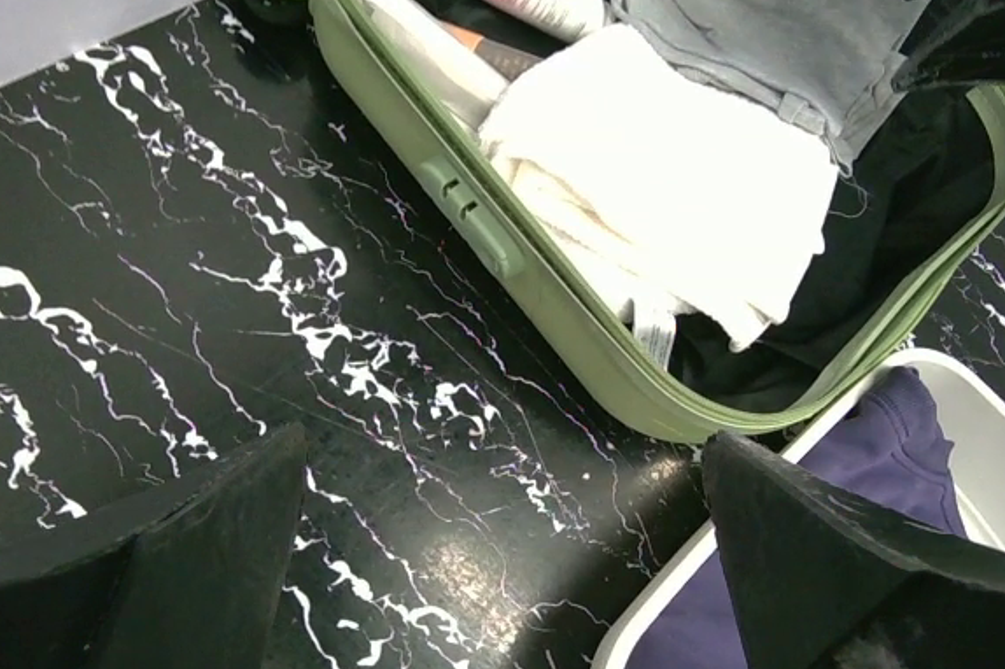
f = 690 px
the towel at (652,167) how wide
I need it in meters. 0.216m
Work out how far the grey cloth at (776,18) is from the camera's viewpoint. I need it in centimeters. 53.8cm
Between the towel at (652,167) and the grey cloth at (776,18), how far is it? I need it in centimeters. 22.5cm
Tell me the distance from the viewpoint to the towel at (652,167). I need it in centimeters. 42.5cm
